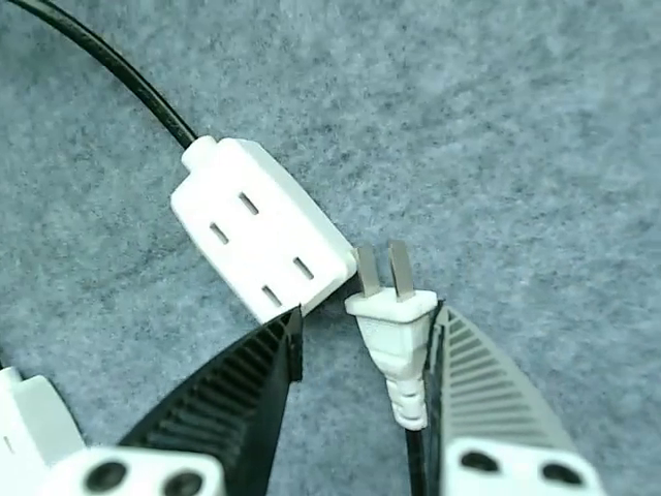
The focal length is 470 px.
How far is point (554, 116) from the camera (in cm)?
11.6
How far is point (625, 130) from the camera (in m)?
0.113
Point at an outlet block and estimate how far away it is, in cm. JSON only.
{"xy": [262, 233], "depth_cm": 12.5}
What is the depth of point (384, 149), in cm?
12.9
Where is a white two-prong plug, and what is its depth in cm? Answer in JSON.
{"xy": [392, 320], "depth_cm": 11.7}
